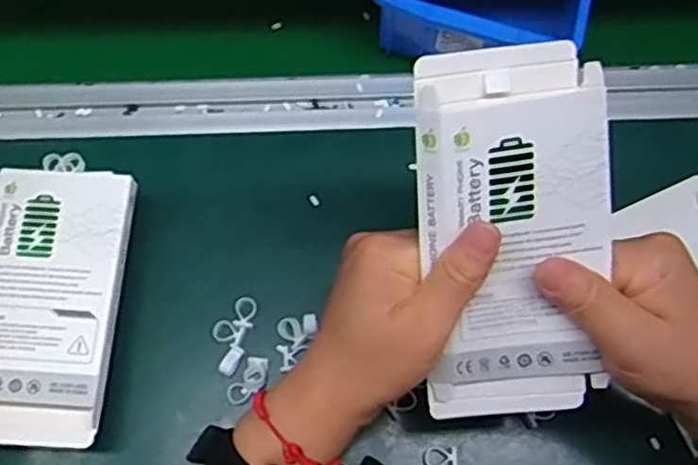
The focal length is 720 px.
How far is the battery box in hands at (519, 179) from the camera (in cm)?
32.8
